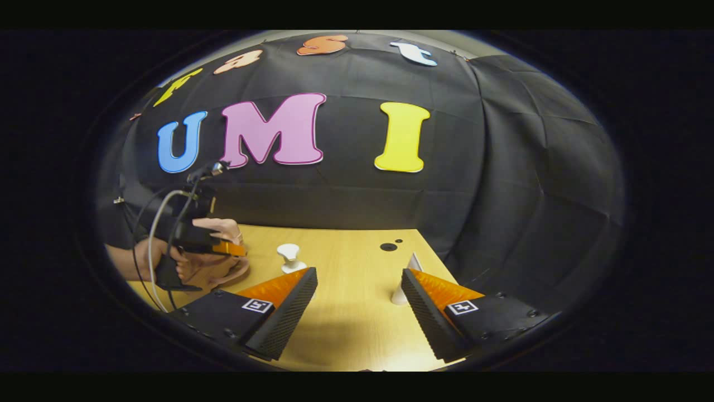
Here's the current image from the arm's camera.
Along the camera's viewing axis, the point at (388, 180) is 0.519 m out.
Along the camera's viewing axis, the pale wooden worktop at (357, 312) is 0.272 m out.
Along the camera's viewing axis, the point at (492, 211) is 0.512 m out.
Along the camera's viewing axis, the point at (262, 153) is 0.420 m out.
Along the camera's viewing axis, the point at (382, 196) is 0.551 m out.
